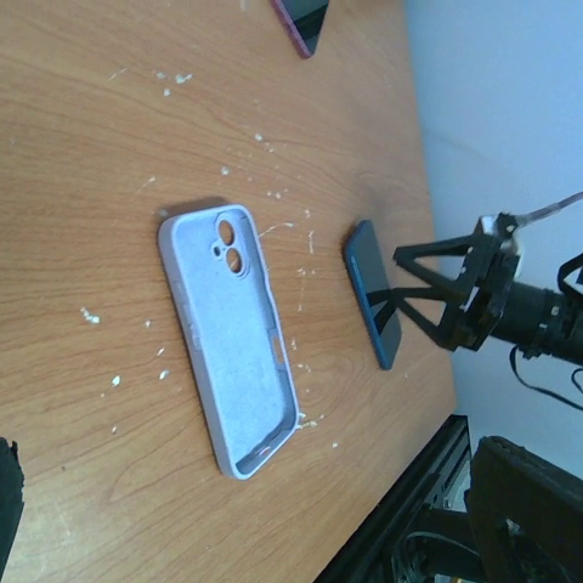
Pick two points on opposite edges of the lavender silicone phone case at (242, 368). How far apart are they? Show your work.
Actual size: about 15.2 cm
Endpoints: (200, 211), (267, 460)
Apparent size = sqrt((267 - 200)^2 + (460 - 211)^2) = 258 px
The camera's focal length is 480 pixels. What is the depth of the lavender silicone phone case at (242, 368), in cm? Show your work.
Distance from the camera = focal length * actual size / apparent size = 480 * 15.2 / 258 = 28.3 cm
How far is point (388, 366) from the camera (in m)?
0.49
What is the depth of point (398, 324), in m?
0.53
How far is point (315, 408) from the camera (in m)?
0.36
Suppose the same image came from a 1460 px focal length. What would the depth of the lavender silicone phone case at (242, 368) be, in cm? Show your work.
Distance from the camera = focal length * actual size / apparent size = 1460 * 15.2 / 258 = 86.0 cm
